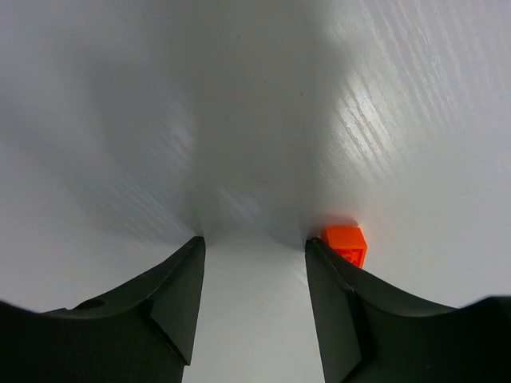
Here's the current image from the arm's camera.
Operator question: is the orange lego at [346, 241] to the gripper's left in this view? No.
